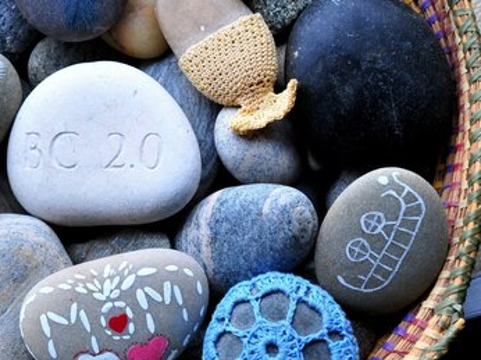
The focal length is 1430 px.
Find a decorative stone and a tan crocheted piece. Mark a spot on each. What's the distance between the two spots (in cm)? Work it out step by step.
Decorative stone: pixel (102, 149), depth ≈ 62.6 cm
Tan crocheted piece: pixel (241, 72), depth ≈ 62.1 cm
Offset in the image plane ≈ 6.9 cm
Depth offset = 62.6 - 62.1 = 0.5 cm
Straight-line distance = √(offset in the image plane² + depth offset²) = √(6.9² + 0.5²) = 6.9 cm
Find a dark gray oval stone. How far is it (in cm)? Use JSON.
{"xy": [370, 82], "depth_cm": 61.0}
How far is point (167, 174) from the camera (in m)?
0.620
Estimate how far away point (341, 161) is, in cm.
62.8
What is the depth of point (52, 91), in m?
0.629
